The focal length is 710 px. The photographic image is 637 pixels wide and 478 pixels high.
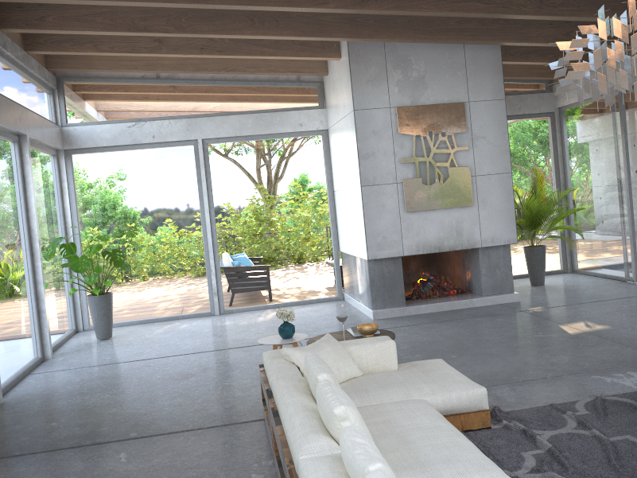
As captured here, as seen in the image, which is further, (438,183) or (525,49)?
(525,49)

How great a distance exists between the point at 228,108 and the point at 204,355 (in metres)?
4.38

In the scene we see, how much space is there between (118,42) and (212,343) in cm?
394

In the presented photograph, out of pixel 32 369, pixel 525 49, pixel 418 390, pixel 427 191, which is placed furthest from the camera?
pixel 525 49

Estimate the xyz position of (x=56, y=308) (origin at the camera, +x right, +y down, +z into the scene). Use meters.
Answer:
(-3.50, 0.92, 9.58)

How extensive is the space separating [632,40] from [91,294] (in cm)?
789

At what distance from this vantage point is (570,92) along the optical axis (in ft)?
35.9

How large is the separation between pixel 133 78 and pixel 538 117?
21.2 feet

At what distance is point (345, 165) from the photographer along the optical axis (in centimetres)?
982

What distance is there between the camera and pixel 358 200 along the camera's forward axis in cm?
919

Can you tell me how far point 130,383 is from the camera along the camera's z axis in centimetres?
687

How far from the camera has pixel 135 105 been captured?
1059 cm

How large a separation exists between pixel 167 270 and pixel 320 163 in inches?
112

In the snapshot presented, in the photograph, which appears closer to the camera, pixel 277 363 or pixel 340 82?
pixel 277 363

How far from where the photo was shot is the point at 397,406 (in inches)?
165

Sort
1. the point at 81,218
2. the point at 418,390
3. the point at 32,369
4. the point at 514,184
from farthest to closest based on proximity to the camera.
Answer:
the point at 514,184
the point at 81,218
the point at 32,369
the point at 418,390

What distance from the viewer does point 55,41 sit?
880 centimetres

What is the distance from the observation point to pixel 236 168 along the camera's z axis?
10.8 m

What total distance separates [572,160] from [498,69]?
288cm

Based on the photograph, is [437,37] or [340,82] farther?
[340,82]

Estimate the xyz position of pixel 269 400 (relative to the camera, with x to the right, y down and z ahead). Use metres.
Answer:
(-0.29, 0.96, 4.24)

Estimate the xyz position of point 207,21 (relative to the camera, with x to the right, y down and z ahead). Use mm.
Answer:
(-1261, -2471, 7993)

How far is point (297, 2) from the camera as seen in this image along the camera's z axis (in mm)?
6957
